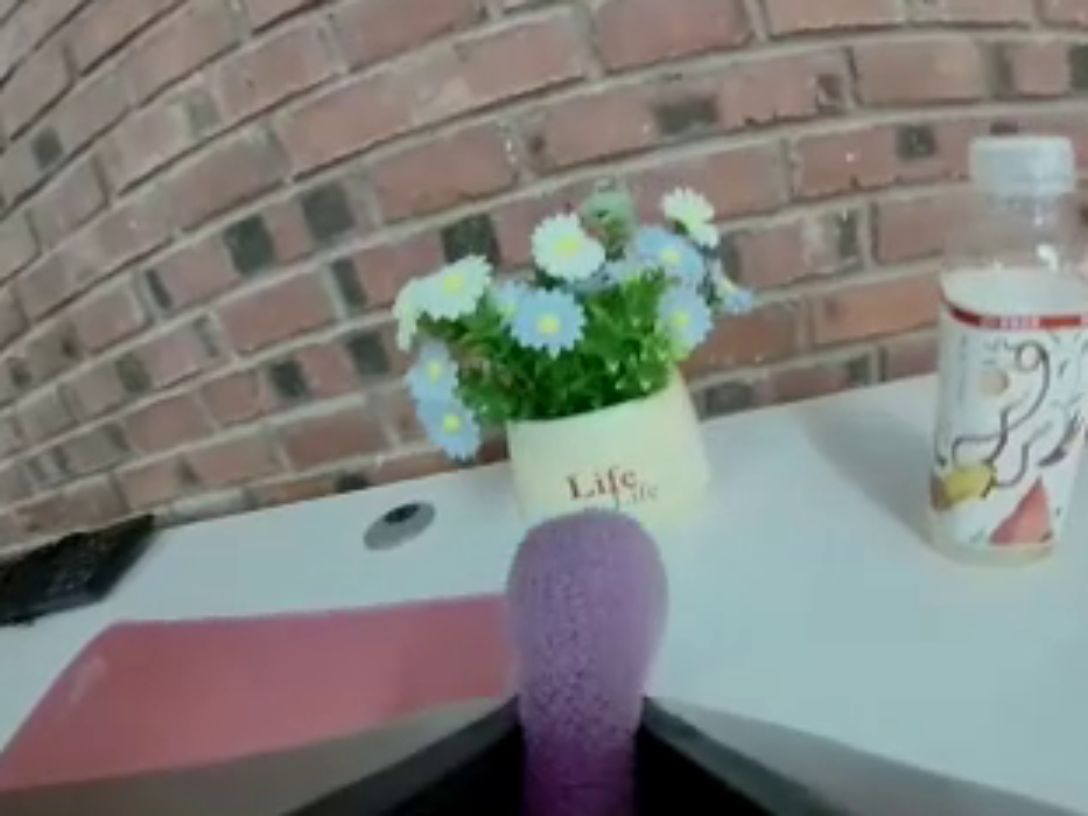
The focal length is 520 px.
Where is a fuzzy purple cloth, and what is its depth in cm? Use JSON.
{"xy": [589, 600], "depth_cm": 9.7}
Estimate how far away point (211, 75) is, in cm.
31.1
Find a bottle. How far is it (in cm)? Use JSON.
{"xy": [1023, 281], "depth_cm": 15.8}
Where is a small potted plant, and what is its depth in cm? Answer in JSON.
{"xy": [620, 288], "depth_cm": 25.6}
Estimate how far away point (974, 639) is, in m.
0.184
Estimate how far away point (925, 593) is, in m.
0.212
